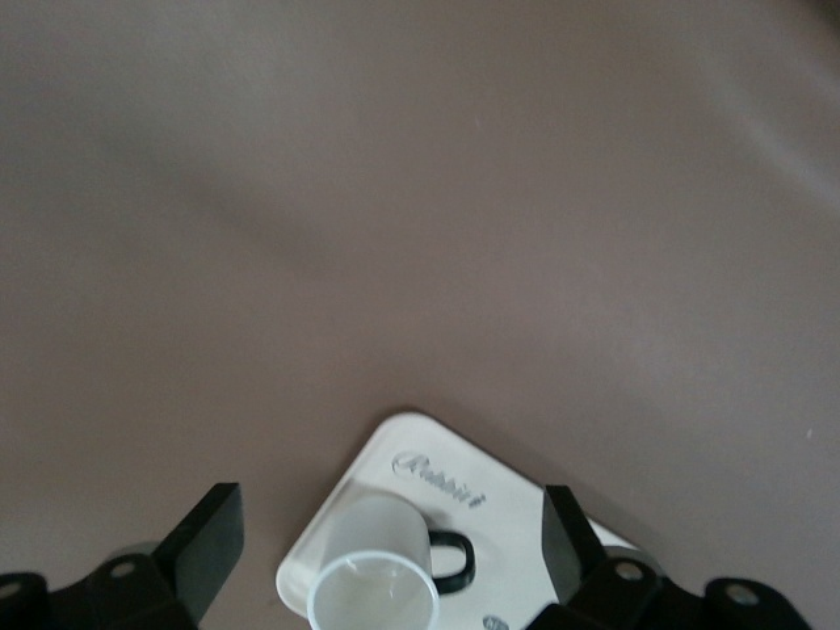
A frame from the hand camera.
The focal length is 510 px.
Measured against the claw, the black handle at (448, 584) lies right.
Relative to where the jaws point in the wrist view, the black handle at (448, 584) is 196 mm down.
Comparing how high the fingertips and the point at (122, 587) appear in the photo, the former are higher.
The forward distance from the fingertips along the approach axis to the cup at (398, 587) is 274 mm.
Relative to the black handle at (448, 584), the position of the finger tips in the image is higher.
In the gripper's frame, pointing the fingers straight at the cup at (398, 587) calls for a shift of 13 mm left and 203 mm down.
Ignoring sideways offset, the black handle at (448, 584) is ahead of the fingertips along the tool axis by 267 mm.
